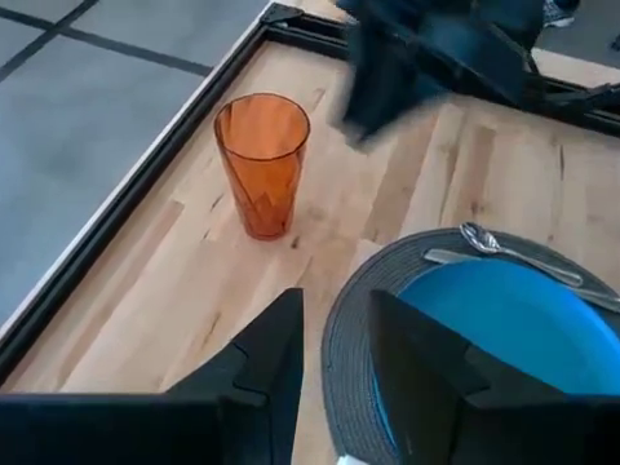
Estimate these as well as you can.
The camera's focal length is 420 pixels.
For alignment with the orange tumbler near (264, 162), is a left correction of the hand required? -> yes
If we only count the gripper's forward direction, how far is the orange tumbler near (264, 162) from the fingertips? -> 29.4 centimetres
